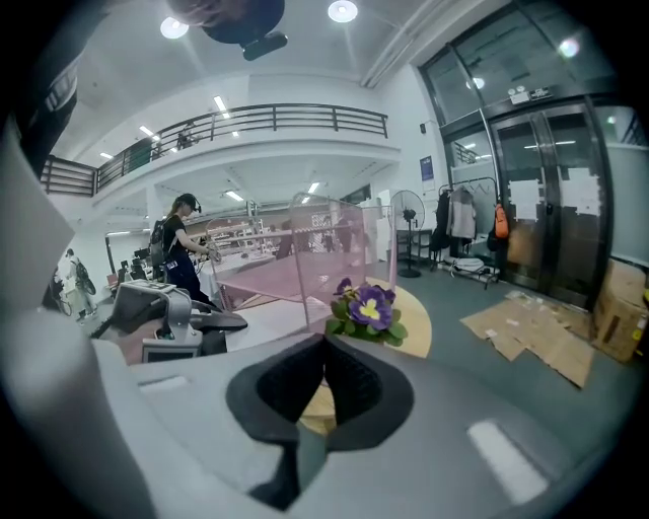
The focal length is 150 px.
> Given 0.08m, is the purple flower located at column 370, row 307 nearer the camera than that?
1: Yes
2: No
2
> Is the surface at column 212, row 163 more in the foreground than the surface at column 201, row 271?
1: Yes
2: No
2
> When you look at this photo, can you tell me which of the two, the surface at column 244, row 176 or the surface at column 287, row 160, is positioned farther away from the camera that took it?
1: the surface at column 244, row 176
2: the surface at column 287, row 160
1
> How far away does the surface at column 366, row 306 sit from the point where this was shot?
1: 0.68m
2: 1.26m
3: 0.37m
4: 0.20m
4
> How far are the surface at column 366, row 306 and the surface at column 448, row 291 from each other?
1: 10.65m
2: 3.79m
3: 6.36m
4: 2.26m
4
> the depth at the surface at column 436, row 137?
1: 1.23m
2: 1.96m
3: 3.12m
2
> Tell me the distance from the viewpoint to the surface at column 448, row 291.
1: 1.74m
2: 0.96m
1
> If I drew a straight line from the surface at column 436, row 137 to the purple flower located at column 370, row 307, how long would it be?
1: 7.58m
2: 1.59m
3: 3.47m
3
